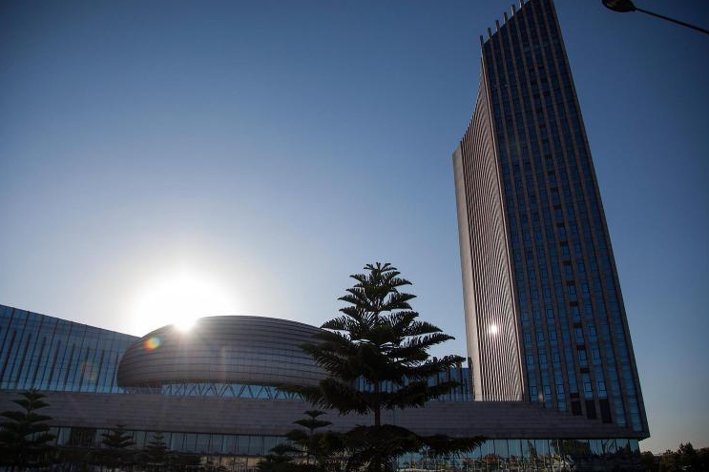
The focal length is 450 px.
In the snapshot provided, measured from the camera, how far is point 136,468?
155 ft

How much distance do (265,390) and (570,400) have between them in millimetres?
42005

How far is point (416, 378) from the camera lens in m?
18.6

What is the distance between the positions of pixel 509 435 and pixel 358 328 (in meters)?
39.8

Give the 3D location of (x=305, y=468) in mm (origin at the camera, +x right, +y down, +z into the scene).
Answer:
(-1685, 8060, 15551)

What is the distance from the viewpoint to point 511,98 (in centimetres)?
8028

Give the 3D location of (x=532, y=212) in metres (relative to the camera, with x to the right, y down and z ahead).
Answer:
(28.38, -3.78, 72.09)

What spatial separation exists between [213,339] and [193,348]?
3.14m

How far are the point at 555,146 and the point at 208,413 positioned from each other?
6531 cm

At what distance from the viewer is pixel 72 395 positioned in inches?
2090

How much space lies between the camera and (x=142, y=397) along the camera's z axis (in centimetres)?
5254

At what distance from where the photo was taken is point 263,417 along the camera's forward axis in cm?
5124

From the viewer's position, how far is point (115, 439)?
41.9 m

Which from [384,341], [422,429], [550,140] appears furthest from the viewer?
[550,140]

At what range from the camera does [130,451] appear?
142ft

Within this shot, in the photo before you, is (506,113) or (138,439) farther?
(506,113)

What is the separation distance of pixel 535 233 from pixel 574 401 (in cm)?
2499

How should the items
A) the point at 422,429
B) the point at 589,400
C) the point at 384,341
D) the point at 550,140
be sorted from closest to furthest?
the point at 384,341 → the point at 422,429 → the point at 589,400 → the point at 550,140

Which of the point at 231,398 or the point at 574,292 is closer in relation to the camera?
the point at 231,398

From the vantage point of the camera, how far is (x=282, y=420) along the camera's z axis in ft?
167

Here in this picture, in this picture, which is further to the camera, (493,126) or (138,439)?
(493,126)

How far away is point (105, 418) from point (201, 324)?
23.4m

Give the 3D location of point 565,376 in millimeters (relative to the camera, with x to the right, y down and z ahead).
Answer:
(28546, 19010, 61429)
